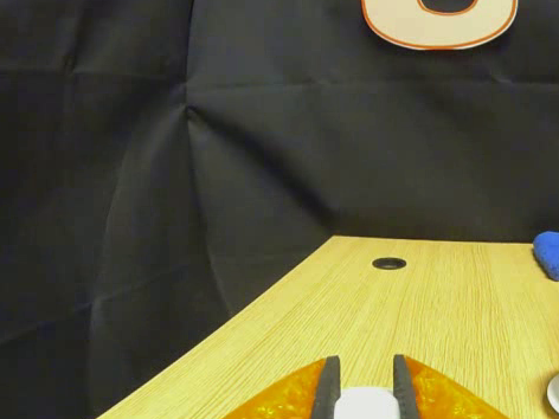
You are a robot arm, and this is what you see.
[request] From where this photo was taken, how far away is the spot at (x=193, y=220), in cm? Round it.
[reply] 74 cm
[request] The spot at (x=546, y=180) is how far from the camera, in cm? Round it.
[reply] 55 cm
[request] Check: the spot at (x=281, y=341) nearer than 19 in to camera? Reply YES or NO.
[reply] YES
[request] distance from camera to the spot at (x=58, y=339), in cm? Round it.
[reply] 45 cm
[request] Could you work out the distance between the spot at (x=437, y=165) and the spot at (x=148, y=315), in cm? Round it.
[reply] 60 cm
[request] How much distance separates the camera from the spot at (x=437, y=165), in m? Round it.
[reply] 0.64 m
